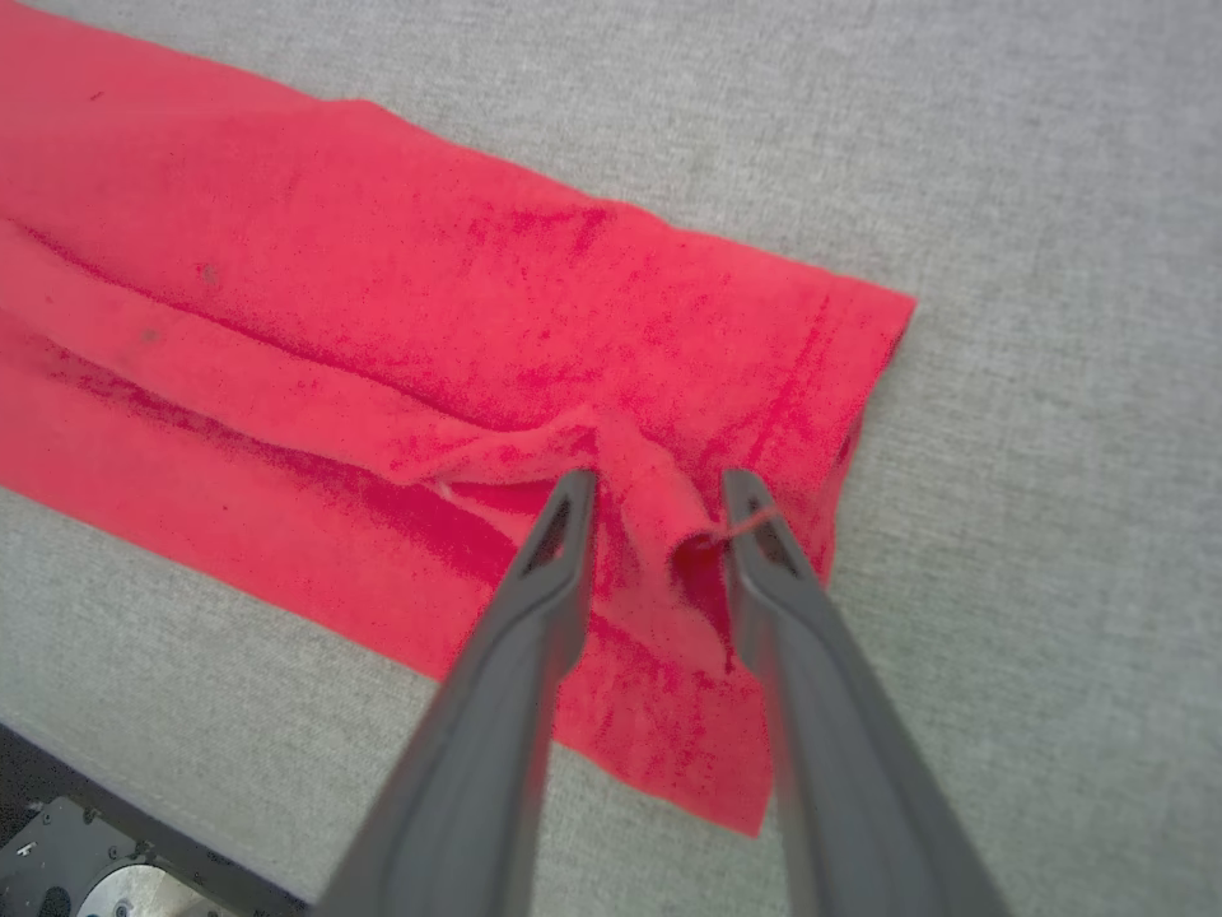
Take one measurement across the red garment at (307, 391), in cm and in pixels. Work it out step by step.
Real span ≈ 12.6 cm
Edge pixels: (237, 586), (405, 123)
Span in the image = √((405 - 237)² + (586 - 123)²) = 493 px
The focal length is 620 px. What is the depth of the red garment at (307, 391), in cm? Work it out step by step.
Distance = focal length × real span / span in the image = 620 × 12.6 / 493 = 15.8 cm
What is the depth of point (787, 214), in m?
0.153
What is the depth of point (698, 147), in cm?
16.1
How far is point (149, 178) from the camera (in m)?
0.169
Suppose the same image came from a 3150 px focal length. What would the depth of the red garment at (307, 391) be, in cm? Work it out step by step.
Distance = focal length × real span / span in the image = 3150 × 12.6 / 493 = 80.5 cm
